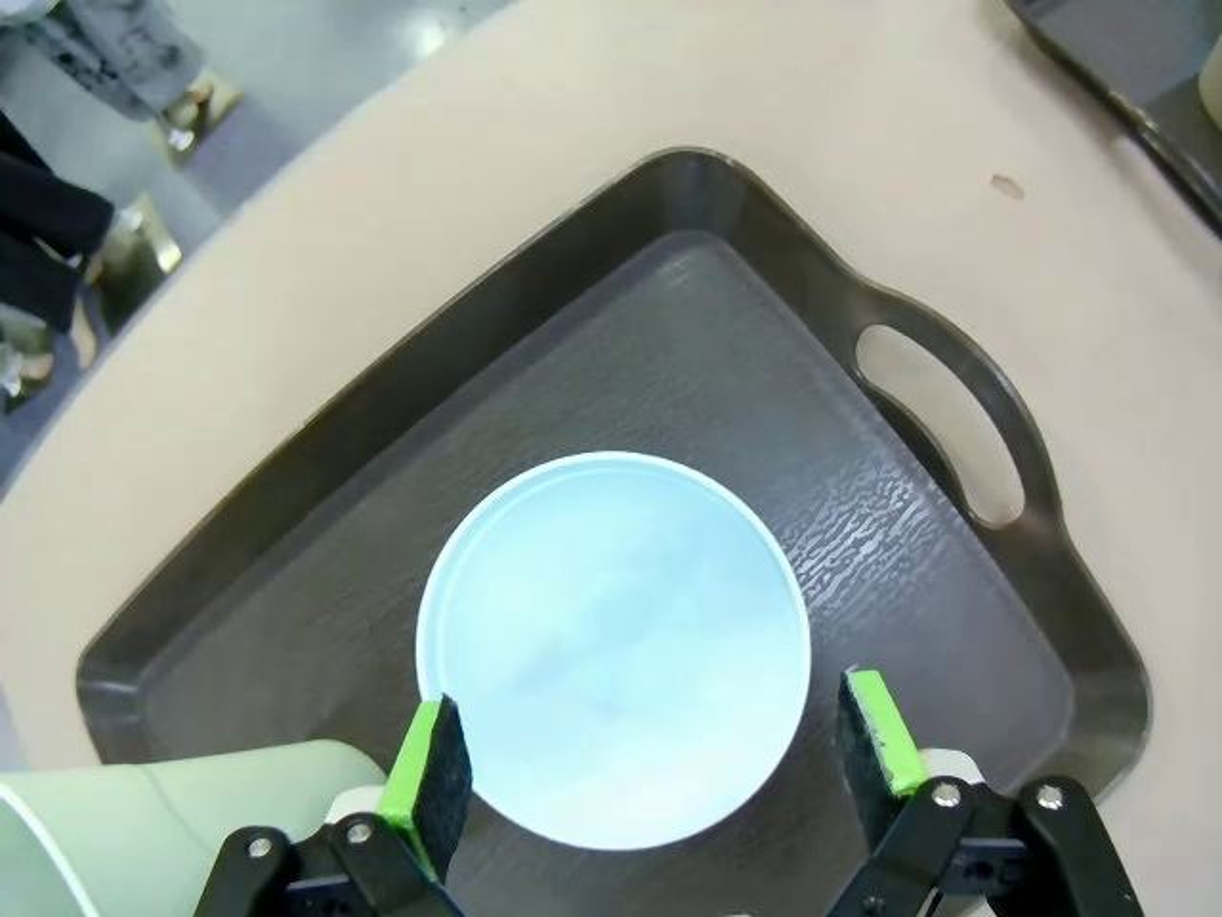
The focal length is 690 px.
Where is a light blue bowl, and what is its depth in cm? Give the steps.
Location: (613, 631)
Edge pixels: (520, 477), (714, 822)
Size in pixels = √((714 − 520)² + (822 − 477)²) = 396 px
Actual size ≈ 11.2 cm
Depth = focal length × actual size / size in pixels = 690 × 11.2 / 396 = 19.5 cm
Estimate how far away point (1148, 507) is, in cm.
21.5
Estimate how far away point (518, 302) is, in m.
0.258
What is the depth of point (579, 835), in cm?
17.7
